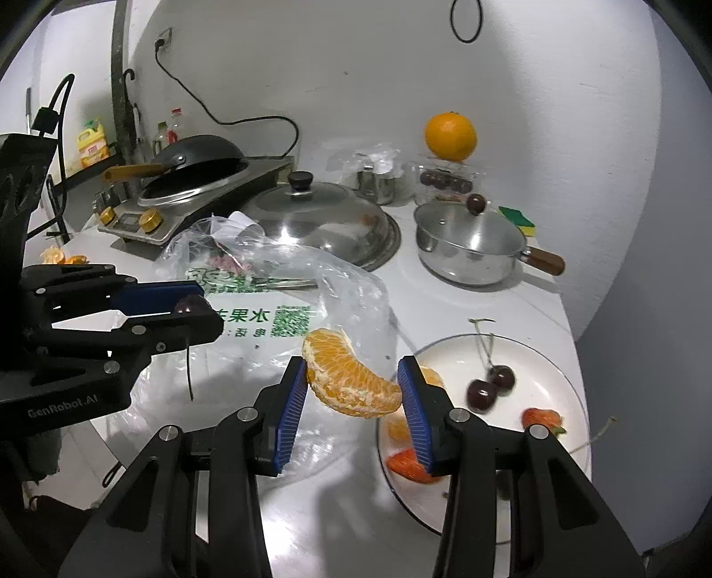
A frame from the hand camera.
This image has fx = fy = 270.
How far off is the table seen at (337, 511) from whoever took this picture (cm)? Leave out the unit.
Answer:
14.8
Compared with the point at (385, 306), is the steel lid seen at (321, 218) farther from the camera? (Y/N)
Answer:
Y
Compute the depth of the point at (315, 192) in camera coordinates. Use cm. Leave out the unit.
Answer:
42.4
